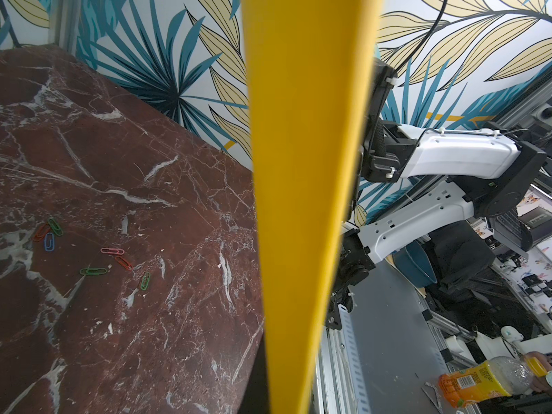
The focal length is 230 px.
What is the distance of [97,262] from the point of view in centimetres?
31.1

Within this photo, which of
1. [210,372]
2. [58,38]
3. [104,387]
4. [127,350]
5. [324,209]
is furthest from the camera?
[58,38]

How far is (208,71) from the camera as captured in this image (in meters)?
0.595

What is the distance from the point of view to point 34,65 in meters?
0.454

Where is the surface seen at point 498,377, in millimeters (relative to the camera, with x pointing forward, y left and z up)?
(509, -482, -348)

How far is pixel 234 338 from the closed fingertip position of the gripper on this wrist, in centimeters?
30.8

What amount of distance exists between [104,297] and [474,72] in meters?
0.875

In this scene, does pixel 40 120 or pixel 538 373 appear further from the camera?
pixel 538 373

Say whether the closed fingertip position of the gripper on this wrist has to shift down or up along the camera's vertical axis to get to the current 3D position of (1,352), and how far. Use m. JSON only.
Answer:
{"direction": "down", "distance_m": 0.079}

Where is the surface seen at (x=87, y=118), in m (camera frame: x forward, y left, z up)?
(0.454, 0.372, 0.164)

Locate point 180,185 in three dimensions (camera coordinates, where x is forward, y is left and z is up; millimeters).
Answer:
(496, 204, 44)

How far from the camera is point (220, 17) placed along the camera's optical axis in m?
0.530

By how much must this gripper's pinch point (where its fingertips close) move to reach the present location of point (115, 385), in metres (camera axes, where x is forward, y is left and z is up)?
(0.154, 0.173, -0.131)

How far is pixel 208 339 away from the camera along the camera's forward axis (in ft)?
1.108

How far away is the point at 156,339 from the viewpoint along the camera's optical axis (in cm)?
29.7

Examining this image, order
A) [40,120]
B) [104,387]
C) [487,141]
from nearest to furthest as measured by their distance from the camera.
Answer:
[104,387]
[487,141]
[40,120]

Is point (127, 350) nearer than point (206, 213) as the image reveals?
Yes

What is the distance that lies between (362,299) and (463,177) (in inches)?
14.58

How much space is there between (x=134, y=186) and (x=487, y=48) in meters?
0.834

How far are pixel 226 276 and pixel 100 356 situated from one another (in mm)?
199

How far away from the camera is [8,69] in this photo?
0.412 m

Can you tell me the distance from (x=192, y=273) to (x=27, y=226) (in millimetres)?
215

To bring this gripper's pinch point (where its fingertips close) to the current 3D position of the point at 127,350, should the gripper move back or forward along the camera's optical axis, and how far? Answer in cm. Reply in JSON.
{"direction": "forward", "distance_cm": 17.8}

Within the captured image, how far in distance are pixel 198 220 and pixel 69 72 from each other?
425 mm

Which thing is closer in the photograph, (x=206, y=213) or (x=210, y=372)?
(x=210, y=372)

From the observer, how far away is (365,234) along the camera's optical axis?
48.5 centimetres

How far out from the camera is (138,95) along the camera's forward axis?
2.075ft
